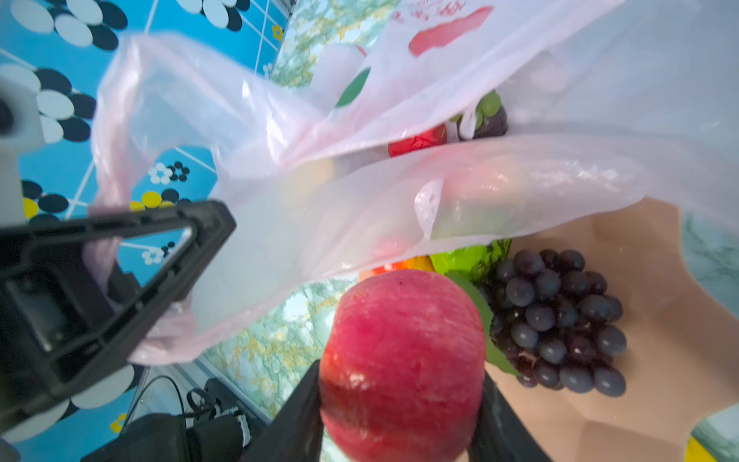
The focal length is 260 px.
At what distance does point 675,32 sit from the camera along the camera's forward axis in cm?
23.4

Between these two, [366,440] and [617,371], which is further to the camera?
[617,371]

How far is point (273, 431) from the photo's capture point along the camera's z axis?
6.3 centimetres

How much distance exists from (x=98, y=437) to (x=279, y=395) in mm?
435

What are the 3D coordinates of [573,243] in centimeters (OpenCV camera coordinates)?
(15.4, 1.5, 21.7)

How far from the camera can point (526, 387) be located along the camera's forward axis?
20.2cm

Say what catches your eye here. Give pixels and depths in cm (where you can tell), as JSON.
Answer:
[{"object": "red fruit", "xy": [417, 142]}, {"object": "green fruit", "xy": [464, 255]}, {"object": "red apple", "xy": [404, 360], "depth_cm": 7.0}, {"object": "salmon-pink plate", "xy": [660, 319], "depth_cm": 17.0}]

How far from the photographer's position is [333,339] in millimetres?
79

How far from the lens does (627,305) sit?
7.29 inches

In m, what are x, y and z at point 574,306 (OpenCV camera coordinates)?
(0.128, 0.053, 0.179)

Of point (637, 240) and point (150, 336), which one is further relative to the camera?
point (637, 240)

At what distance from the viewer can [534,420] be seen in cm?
19.6

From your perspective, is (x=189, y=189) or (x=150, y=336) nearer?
(x=150, y=336)

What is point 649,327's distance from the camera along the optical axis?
0.573 ft

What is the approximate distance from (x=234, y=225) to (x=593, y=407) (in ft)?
0.84

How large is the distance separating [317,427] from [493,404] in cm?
5.1

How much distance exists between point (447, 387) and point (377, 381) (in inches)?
0.74

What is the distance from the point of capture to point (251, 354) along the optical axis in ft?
1.27
